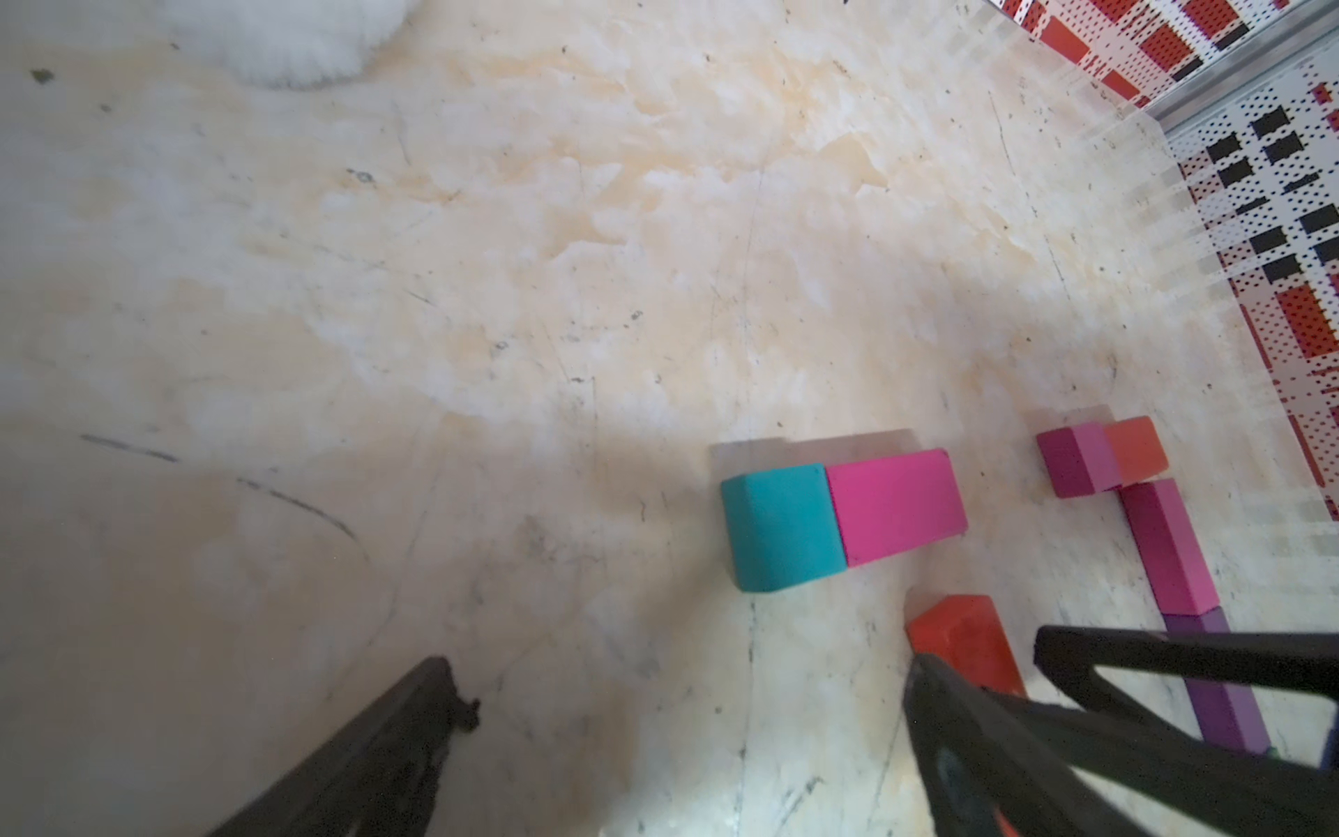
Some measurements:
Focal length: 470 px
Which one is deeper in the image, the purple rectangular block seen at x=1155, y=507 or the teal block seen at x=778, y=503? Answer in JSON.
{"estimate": "purple rectangular block"}
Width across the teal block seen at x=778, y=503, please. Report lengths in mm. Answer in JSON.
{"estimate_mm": 32}
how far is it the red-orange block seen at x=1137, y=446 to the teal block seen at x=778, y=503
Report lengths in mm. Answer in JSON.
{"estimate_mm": 233}
